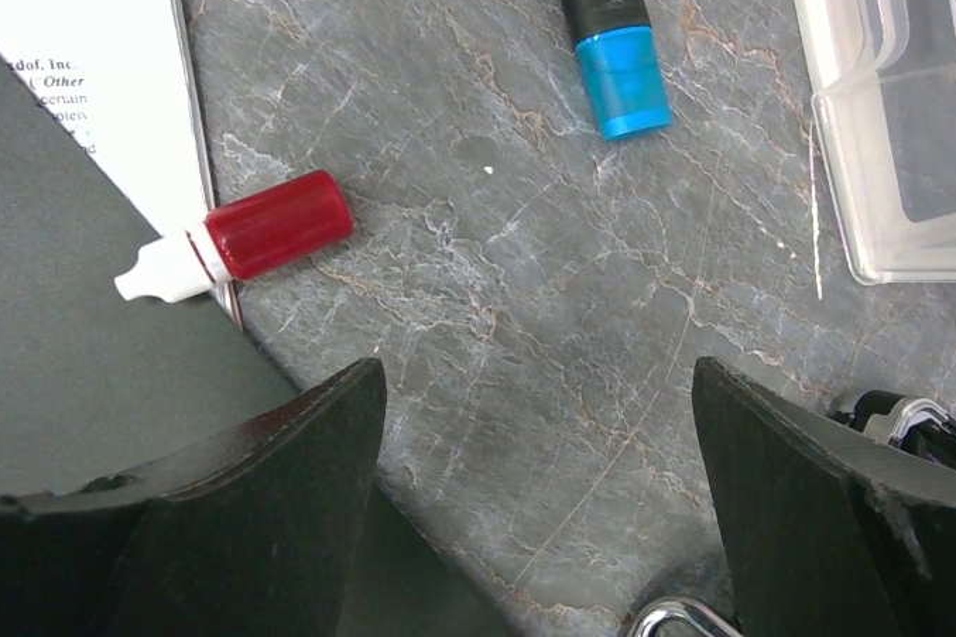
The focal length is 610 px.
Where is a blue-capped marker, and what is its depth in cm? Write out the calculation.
Position in the image: (603, 4)
Edges: (577, 51), (651, 31)
Span in the image = √((651 - 577)² + (51 - 31)²) = 77 px
Physical span ≈ 2.4 cm
Depth = focal length × physical span / span in the image = 610 × 2.4 / 77 = 19.0 cm
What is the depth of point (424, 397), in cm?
19.2
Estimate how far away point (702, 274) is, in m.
0.222
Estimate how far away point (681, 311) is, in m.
0.219
